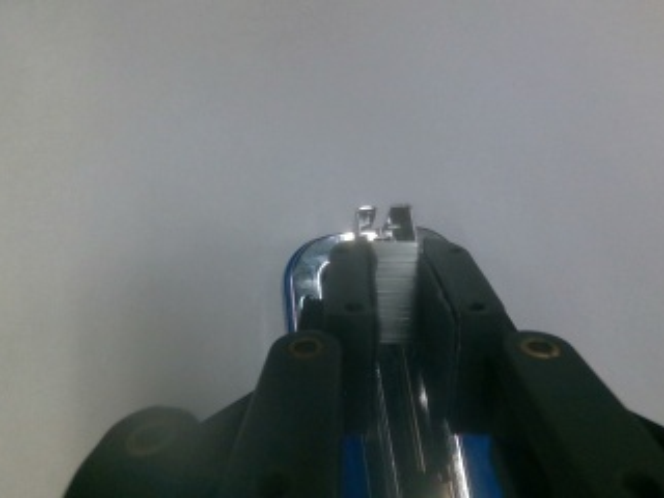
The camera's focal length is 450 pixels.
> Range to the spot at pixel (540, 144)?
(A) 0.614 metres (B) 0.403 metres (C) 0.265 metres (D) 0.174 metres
(D) 0.174 metres
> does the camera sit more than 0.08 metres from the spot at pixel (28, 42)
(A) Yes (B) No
(A) Yes
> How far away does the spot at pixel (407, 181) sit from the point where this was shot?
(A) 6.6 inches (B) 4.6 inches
(A) 6.6 inches
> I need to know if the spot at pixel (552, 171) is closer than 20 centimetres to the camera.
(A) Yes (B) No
(A) Yes
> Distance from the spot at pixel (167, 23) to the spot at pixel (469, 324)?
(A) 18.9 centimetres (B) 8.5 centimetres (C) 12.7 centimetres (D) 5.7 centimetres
(A) 18.9 centimetres
